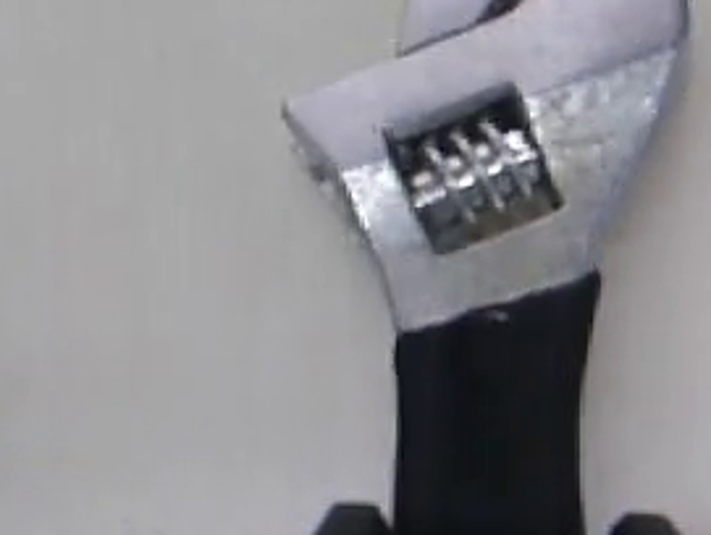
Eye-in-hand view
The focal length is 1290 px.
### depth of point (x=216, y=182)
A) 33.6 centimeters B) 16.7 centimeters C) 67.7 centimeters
B

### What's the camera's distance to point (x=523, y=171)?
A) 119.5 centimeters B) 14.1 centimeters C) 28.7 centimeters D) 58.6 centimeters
B

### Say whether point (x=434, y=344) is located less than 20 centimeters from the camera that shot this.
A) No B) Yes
B

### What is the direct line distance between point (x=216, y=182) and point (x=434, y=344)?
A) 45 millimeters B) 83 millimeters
A

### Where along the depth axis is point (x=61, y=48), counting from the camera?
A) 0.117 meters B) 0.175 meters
B

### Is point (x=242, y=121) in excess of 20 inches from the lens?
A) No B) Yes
A

